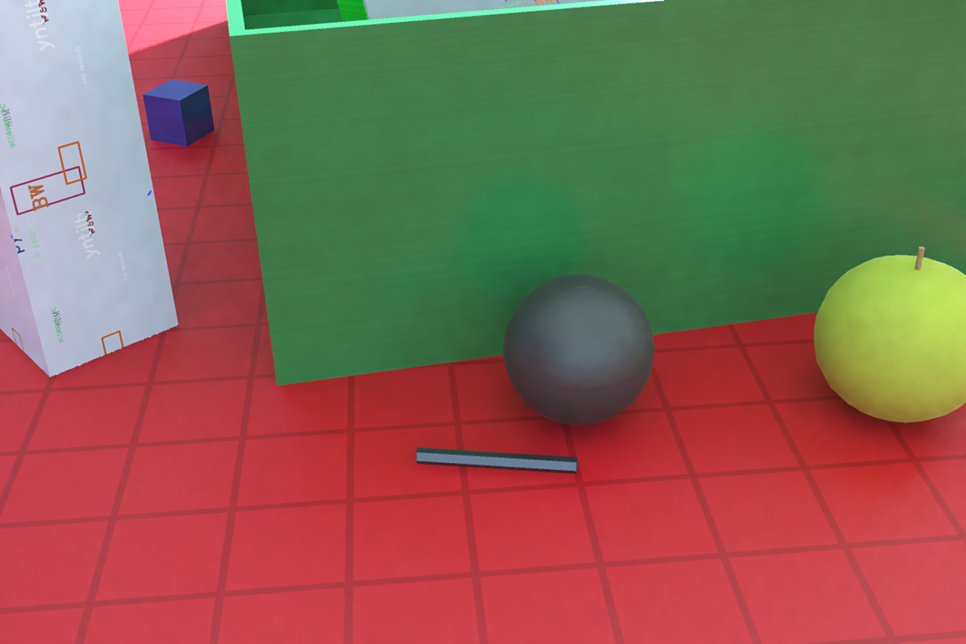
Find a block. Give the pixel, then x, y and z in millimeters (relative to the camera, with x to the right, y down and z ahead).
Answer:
[179,112], at (-207, -143, 782)

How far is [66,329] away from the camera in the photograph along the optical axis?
551 millimetres

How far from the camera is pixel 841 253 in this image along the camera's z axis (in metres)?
0.579

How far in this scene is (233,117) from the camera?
2.755ft

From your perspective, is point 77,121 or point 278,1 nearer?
point 77,121

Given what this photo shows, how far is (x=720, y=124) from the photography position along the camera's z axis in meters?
0.526

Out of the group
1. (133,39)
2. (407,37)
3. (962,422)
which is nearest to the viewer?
(407,37)

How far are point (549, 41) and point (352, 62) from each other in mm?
84

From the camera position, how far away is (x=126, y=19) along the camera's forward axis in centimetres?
104.6

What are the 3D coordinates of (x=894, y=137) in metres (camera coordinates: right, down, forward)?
(0.197, -0.088, 0.550)

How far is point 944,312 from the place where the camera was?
18.64 inches

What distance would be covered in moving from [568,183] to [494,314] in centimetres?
7.4

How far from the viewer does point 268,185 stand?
0.494 m

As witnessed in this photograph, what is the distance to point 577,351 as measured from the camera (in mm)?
475

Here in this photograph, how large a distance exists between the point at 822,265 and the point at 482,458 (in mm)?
213

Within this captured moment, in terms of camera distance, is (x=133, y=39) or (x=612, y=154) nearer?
(x=612, y=154)

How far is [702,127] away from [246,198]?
318 mm

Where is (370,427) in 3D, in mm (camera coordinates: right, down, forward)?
(-51, 47, 518)
